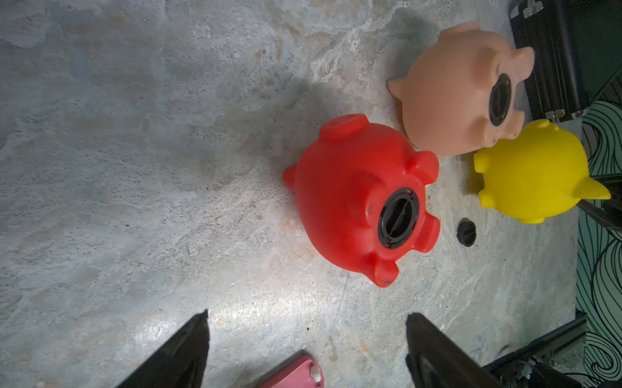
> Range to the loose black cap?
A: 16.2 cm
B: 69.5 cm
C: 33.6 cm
C: 33.6 cm
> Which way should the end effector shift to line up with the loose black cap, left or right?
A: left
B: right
B: right
